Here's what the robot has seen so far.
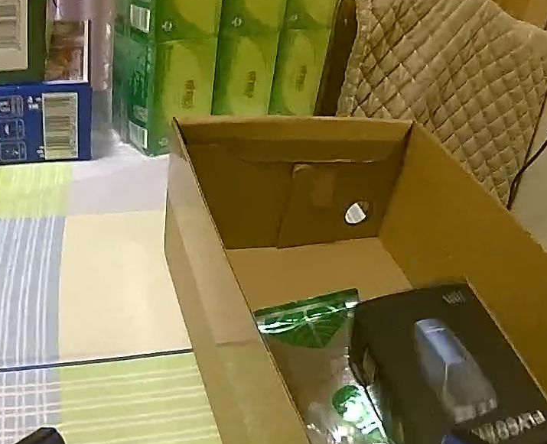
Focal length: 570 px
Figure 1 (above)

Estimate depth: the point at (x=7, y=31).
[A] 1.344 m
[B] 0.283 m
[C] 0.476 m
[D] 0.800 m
[C] 0.476 m
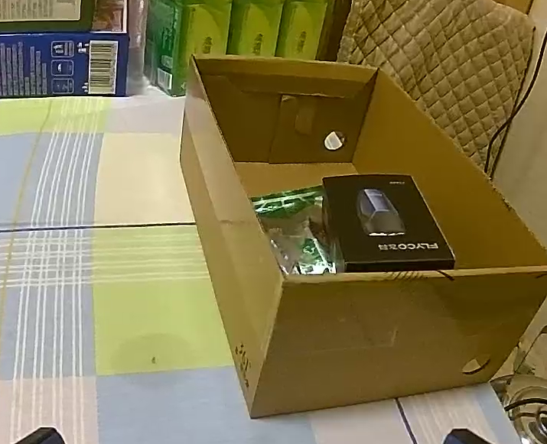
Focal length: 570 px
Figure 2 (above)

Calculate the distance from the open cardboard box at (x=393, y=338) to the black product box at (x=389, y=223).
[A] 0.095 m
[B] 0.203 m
[A] 0.095 m
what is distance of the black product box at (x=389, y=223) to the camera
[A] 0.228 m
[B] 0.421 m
[B] 0.421 m
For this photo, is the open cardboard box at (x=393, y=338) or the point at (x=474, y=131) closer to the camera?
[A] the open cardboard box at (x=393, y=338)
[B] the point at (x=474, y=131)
[A] the open cardboard box at (x=393, y=338)
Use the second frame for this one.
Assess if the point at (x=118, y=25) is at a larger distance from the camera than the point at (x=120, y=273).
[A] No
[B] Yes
[B] Yes
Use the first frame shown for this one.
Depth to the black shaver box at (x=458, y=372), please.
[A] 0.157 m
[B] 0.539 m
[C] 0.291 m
[C] 0.291 m
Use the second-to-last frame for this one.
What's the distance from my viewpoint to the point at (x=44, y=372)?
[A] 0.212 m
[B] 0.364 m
[B] 0.364 m
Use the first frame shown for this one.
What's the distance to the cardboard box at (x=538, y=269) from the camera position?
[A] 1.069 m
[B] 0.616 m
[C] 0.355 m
[C] 0.355 m
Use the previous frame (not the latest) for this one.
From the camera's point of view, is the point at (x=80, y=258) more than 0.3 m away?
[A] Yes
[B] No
[A] Yes
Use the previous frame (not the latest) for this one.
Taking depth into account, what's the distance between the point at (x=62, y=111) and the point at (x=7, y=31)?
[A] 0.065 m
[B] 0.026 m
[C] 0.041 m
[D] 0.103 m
[D] 0.103 m
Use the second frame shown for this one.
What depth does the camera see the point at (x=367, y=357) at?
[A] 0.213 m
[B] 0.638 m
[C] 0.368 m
[C] 0.368 m
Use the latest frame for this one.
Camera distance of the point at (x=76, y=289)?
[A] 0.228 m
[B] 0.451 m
[B] 0.451 m
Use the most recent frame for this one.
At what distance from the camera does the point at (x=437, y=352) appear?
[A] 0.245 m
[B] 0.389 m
[B] 0.389 m
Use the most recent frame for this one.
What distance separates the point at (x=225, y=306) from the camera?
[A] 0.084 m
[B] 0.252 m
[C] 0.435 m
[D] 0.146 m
[C] 0.435 m
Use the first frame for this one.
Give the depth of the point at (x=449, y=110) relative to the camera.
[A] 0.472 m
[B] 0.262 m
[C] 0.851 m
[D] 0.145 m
[C] 0.851 m
